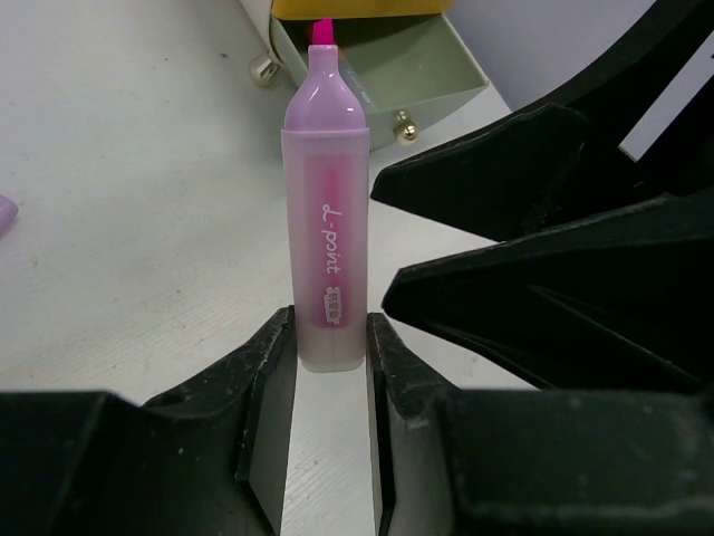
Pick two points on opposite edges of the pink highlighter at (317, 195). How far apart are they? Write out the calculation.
True size ~ 2.3 cm
Edges: (287, 195), (367, 195)
Apparent size = 367 - 287 = 80 px
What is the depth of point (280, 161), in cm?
40.0
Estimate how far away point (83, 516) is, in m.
0.037
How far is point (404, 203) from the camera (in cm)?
16.8
